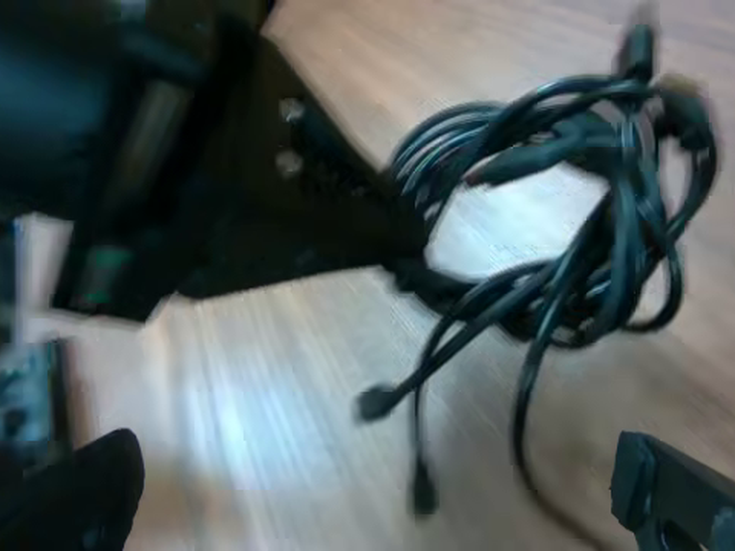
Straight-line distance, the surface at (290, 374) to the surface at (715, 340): 22.8 cm.
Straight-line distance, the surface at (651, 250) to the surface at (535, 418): 12.2 cm.
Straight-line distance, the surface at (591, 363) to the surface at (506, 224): 9.5 cm.
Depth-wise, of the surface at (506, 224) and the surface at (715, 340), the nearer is the surface at (715, 340).
